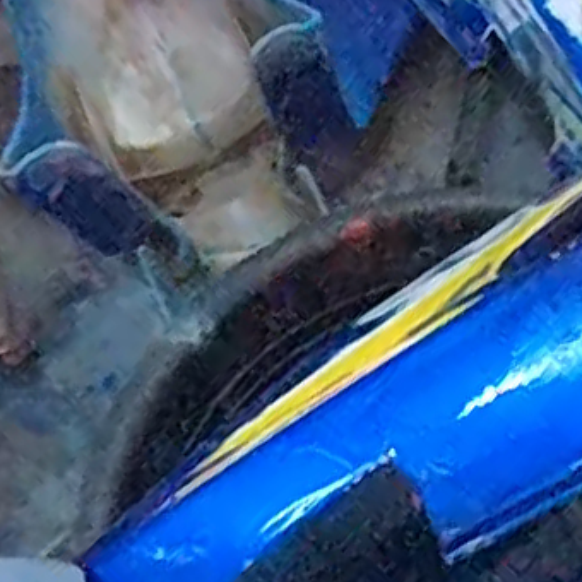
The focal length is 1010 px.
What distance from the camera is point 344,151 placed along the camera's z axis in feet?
2.17

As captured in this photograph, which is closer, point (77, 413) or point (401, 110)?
point (77, 413)

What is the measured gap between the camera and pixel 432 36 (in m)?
0.79

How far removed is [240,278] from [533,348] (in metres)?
0.16

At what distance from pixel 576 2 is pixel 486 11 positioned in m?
0.07

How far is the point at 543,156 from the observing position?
0.69m

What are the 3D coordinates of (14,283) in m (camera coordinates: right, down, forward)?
(-0.192, -0.006, 0.722)

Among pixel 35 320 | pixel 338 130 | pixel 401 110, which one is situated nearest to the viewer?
pixel 338 130

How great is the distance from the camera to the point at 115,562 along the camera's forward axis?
369mm

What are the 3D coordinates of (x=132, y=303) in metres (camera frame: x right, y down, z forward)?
(-0.113, 0.009, 0.741)

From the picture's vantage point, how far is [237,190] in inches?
29.08

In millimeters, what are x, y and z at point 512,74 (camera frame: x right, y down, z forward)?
(159, -155, 712)

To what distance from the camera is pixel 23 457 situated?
69.6cm

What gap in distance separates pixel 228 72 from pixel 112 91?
0.09m

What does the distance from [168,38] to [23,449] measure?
311 mm

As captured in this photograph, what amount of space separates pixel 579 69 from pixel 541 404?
383 millimetres

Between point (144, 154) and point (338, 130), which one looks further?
point (144, 154)

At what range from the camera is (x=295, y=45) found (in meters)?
0.63

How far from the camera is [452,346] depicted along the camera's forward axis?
0.36 meters

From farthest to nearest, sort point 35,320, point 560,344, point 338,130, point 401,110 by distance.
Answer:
point 401,110, point 35,320, point 338,130, point 560,344

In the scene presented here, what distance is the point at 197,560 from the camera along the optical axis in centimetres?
37.0

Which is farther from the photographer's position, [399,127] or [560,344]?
[399,127]
